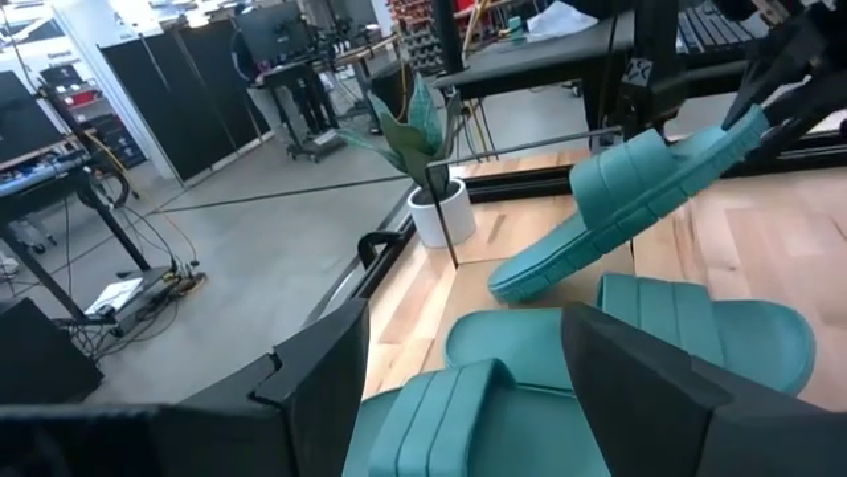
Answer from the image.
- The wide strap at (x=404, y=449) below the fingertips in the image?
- Yes.
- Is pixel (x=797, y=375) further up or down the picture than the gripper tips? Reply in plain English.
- In the picture, pixel (x=797, y=375) appears further down.
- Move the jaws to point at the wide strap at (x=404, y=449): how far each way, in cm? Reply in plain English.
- Move 2.8 centimeters to the left and 20.3 centimeters down.
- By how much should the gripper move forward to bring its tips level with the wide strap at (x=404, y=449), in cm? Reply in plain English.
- 15.5 centimeters along the approach axis.
